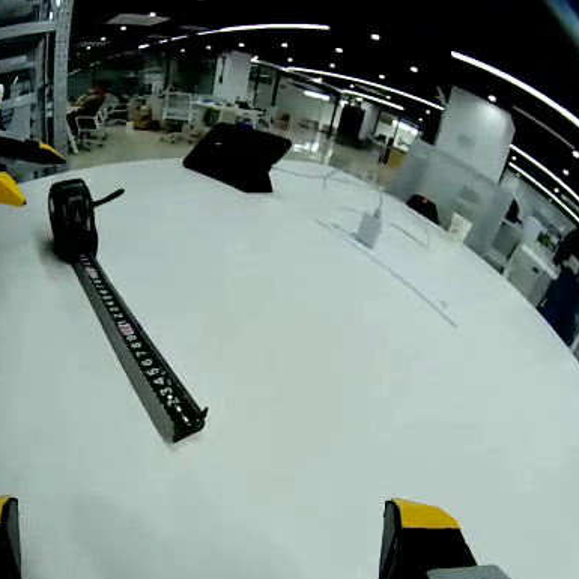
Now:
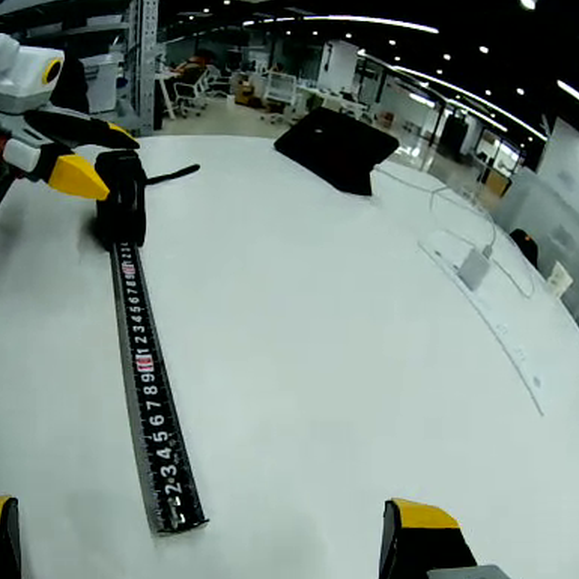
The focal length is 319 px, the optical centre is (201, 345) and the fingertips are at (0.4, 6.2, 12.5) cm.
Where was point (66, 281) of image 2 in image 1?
[40, 294]
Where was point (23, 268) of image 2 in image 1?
out of view
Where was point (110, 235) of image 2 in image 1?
[69, 251]
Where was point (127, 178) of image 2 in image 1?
[80, 200]
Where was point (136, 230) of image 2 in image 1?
[90, 245]
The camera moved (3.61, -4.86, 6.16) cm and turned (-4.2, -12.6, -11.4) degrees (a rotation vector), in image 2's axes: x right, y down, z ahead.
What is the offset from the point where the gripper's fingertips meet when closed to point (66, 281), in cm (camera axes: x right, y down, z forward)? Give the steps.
Match in image 1: (40, 294)
Lens distortion: too large to triangulate
Depth: about 25.5 cm
Right of the camera: about -11.6 cm
Down from the camera: about -5.5 cm
Offset = (right, down, depth) - fingertips = (-11.6, -5.5, 25.5) - (0.4, 6.2, 12.5) = (-12.0, -11.7, 13.0) cm
Between the fingers? no
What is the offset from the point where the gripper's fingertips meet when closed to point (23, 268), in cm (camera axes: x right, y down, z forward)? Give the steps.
Match in image 1: out of view, so can't triangulate
Depth: about 26.6 cm
Right of the camera: about -17.1 cm
Down from the camera: about -7.4 cm
Offset = (right, down, depth) - fingertips = (-17.1, -7.4, 26.6) - (0.4, 6.2, 12.5) = (-17.5, -13.6, 14.1) cm
Between the fingers? no
